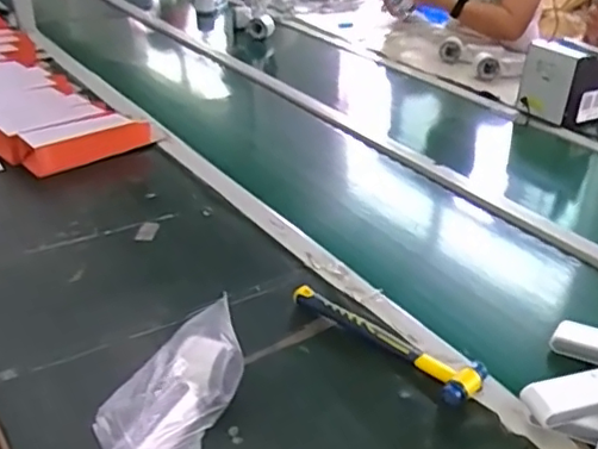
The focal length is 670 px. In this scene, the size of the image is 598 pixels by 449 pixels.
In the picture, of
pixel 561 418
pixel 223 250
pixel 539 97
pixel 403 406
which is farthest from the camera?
pixel 539 97

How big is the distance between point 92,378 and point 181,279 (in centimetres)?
19.7

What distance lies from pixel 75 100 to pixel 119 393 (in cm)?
82.4

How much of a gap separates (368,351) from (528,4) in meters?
1.438

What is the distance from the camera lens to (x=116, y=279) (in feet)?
2.870

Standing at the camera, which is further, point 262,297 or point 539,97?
point 539,97

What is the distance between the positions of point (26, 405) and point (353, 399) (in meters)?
0.326

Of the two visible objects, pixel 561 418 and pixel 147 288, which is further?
pixel 147 288

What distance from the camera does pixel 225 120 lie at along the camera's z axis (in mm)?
1663

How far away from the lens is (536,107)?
53.26 inches

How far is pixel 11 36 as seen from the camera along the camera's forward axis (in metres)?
1.711

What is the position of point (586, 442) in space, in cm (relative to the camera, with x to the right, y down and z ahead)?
(27.3, 20.7, 61.7)

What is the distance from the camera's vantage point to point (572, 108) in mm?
1329

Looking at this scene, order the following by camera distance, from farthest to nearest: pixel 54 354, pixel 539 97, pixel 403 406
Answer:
1. pixel 539 97
2. pixel 54 354
3. pixel 403 406

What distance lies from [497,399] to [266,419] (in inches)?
9.37

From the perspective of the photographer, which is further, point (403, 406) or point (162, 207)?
point (162, 207)

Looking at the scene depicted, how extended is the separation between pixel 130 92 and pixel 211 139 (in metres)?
0.209

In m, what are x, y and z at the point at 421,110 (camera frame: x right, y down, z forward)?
(0.397, -0.370, 2.178)

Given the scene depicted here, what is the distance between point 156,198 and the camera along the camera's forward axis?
1.042 m

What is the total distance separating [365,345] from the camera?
0.738 metres

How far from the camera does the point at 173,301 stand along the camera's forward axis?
82.3 centimetres

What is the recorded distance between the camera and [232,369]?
66.6 cm

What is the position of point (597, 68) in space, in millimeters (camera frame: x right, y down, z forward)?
(584, -305, 1296)
